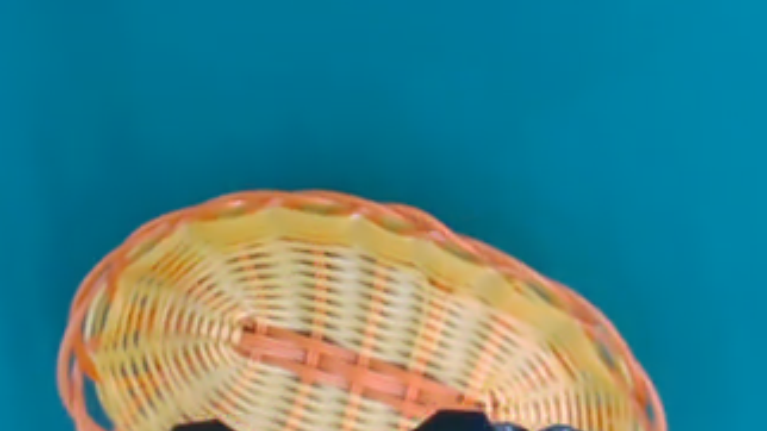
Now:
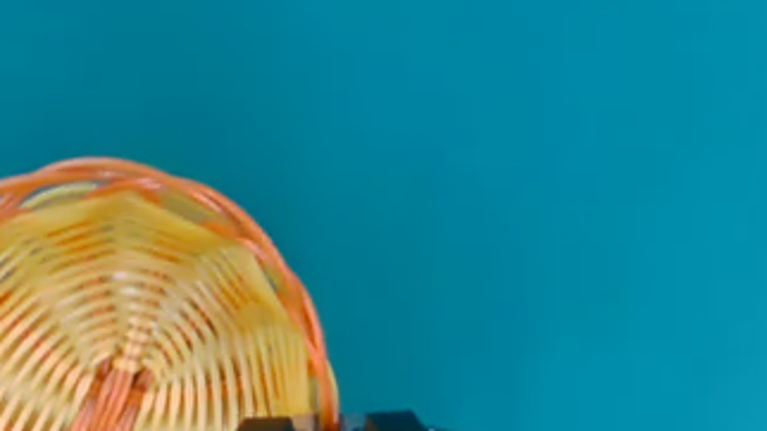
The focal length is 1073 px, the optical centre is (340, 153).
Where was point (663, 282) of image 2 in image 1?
[493, 29]
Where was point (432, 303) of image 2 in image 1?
[327, 106]
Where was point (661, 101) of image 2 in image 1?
out of view
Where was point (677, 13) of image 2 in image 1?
out of view
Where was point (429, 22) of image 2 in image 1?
out of view
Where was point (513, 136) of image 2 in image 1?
out of view
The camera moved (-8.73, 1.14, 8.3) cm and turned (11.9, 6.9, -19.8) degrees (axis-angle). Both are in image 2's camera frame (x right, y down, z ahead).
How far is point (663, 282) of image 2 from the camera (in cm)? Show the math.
Same point in image 1: (493, 29)
Lens distortion: small
With the camera's turn undone = (493, 29) rotated by (-11.9, -6.9, 19.8) degrees = (359, 285)
Parallax in x = 359 − 663 = -304 px
Pixels from centre = 359 − 340 = 19 px
Depth = (focal length × move right − pixels from centre × move ahead) ÷ parallax = (1073 × (-8.73) − 19 × 8.3) ÷ (-304) = (-9367.29 − 157.7) ÷ (-304) = -9524.99 ÷ (-304) = 31.3 cm
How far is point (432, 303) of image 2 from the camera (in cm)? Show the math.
Same point in image 1: (327, 106)
Lens distortion: small
With the camera's turn undone = (327, 106) rotated by (-11.9, -6.9, 19.8) degrees = (176, 303)
Parallax in x = 176 − 432 = -256 px
Pixels from centre = 176 − 340 = -164 px
Depth = (focal length × move right − pixels from centre × move ahead) ÷ parallax = (1073 × (-8.73) − (-164) × 8.3) ÷ (-256) = (-9367.29 − (-1361.2)) ÷ (-256) = -8006.09 ÷ (-256) = 31.3 cm
